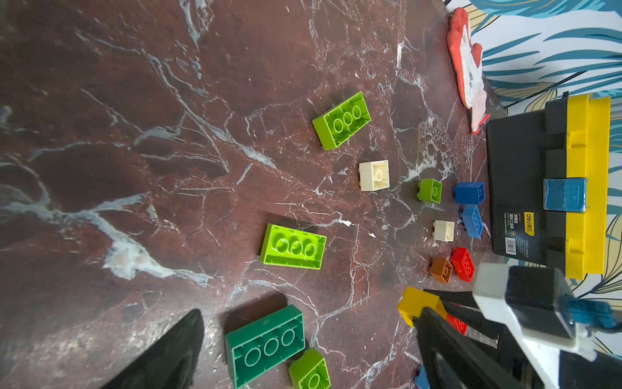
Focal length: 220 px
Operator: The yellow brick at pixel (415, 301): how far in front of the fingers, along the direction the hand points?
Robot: about 4.1in
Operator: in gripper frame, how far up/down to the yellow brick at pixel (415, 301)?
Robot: down 4.9in
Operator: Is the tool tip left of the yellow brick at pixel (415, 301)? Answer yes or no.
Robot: yes
